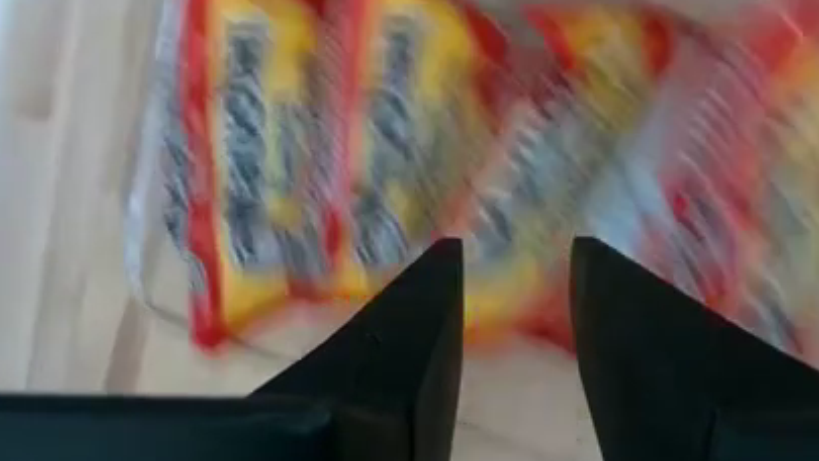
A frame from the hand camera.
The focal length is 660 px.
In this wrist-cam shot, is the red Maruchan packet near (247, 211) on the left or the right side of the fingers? left
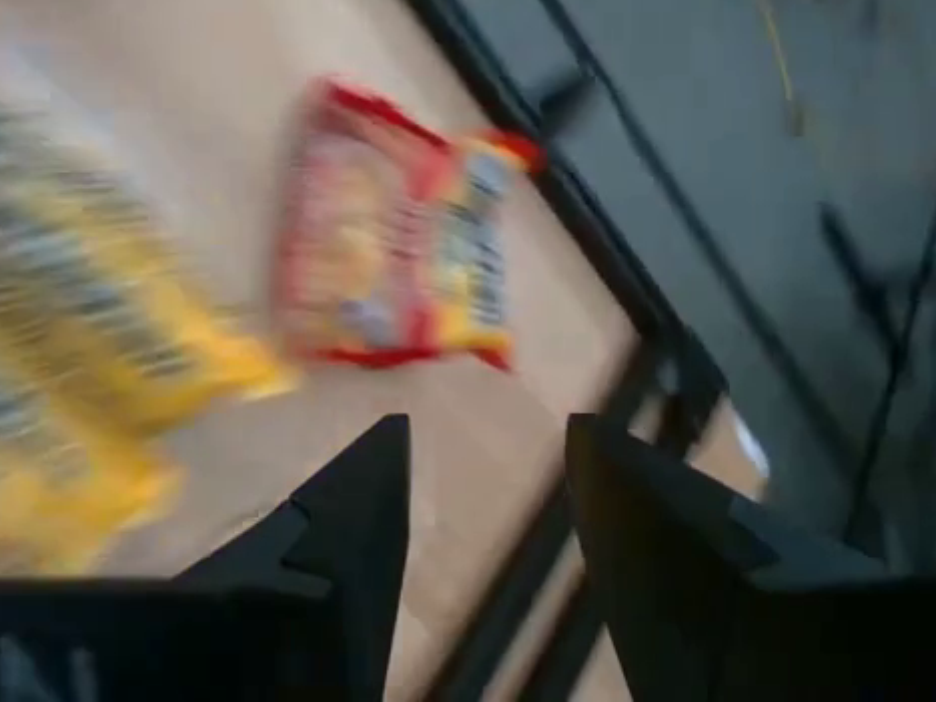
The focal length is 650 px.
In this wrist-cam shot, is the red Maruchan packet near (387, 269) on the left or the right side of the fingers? left
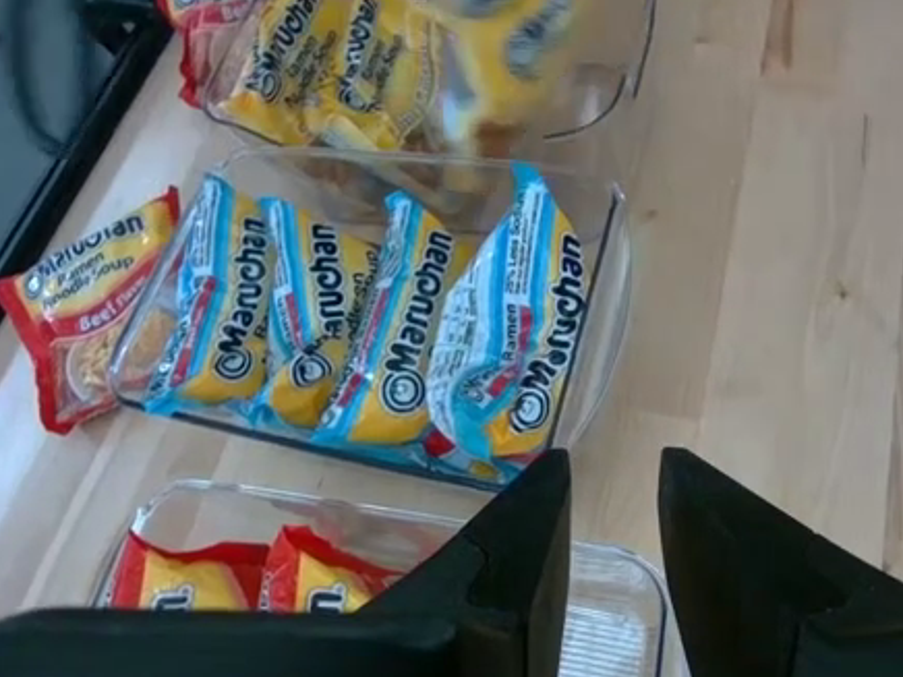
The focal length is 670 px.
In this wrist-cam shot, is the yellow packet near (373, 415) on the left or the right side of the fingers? left
